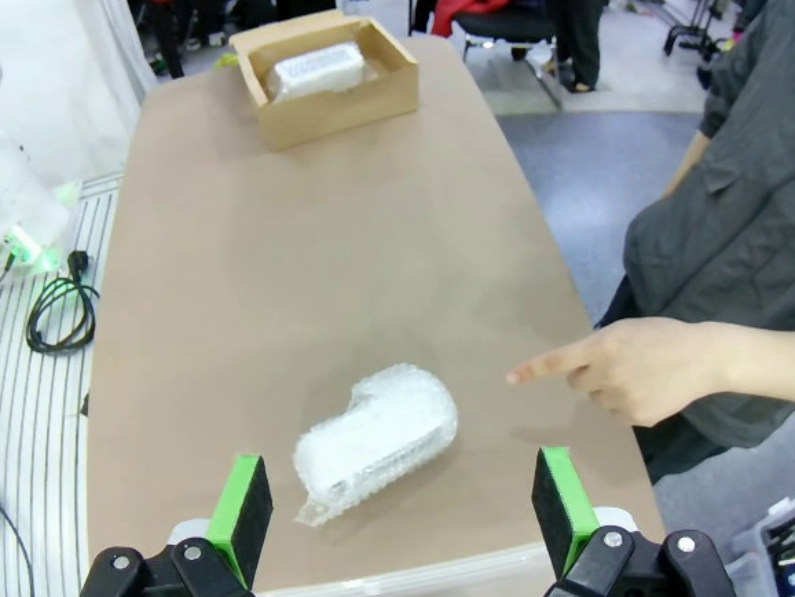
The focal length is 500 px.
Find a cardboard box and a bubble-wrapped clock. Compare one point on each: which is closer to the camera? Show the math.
Cardboard box: pixel (326, 113), depth ≈ 68.9 cm
Bubble-wrapped clock: pixel (369, 443), depth ≈ 40.8 cm
Compare the depths: 40.8 < 68.9
Closer to the camera: bubble-wrapped clock
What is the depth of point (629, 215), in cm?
185.7
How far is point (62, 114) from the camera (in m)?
1.571
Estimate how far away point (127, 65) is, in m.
1.750
